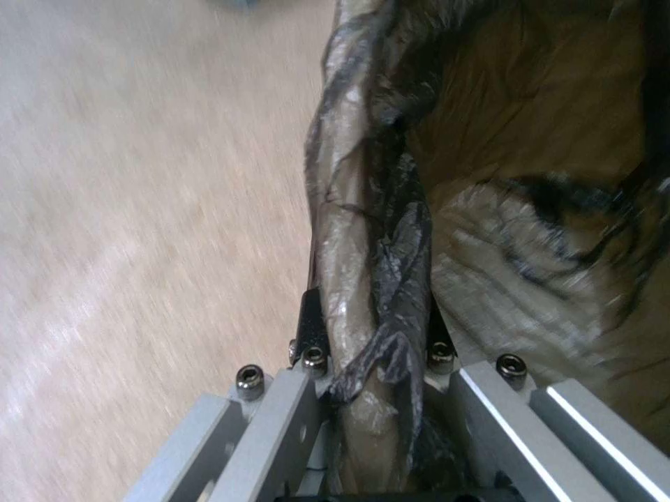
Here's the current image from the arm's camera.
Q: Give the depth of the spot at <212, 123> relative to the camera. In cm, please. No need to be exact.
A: I'd say 43 cm.
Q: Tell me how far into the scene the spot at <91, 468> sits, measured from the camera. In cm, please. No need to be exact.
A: Roughly 29 cm from the viewpoint.
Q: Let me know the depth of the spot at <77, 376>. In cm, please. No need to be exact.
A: Maybe 33 cm.
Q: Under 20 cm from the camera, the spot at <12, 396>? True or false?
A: False.
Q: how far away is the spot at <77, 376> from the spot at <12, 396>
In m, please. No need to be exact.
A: Estimated: 0.07 m.
